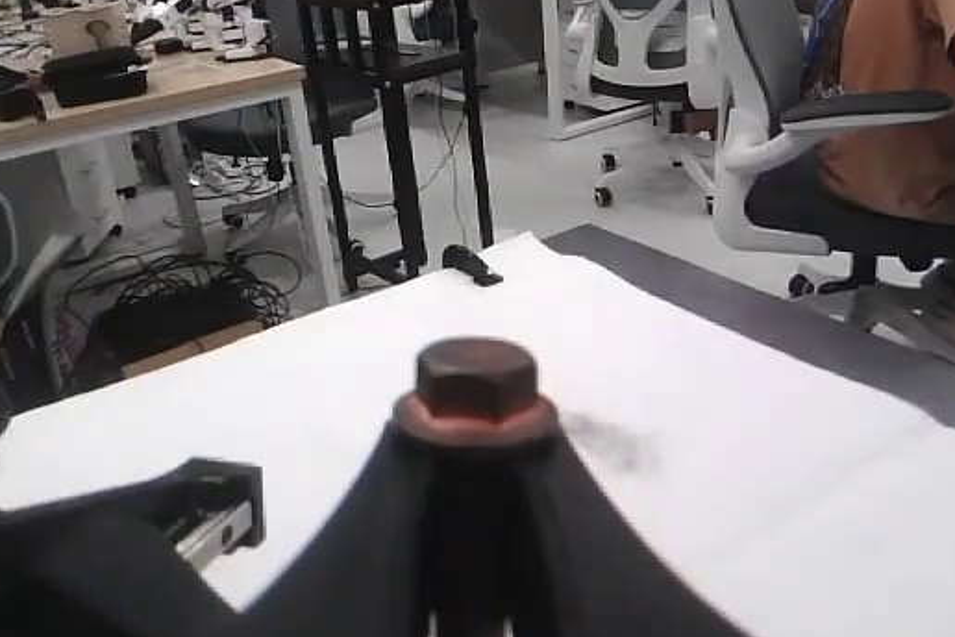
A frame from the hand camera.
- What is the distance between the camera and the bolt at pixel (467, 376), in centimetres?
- 10.8 centimeters
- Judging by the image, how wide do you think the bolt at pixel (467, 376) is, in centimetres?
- 1.5 centimeters
